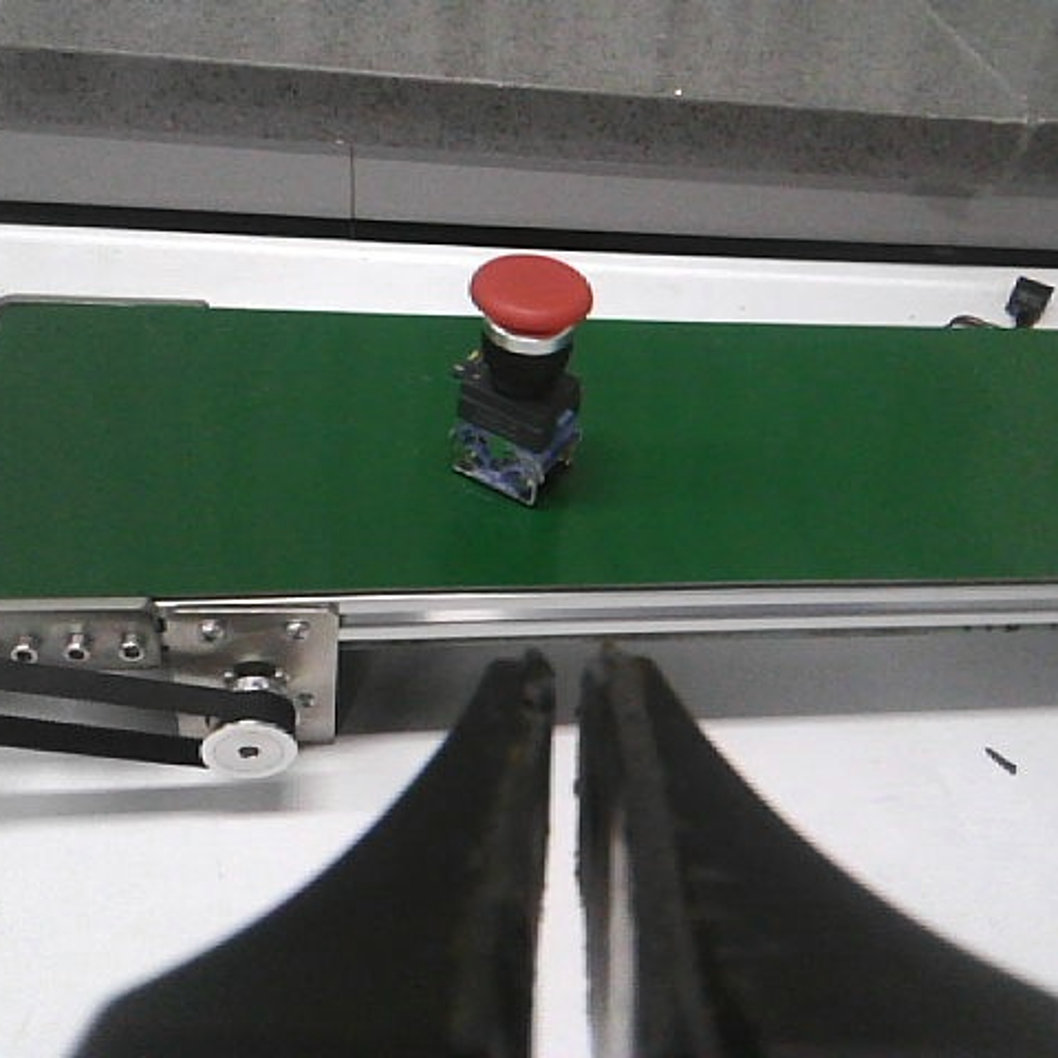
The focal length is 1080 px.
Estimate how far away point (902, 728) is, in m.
0.413
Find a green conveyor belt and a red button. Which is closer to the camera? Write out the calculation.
Green conveyor belt: at (139, 450), depth: about 36.5 cm
Red button: at (532, 296), depth: about 32.6 cm
Compare the depths: 32.6 < 36.5
Closer: red button
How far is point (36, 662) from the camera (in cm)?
31.6
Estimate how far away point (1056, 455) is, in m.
0.432
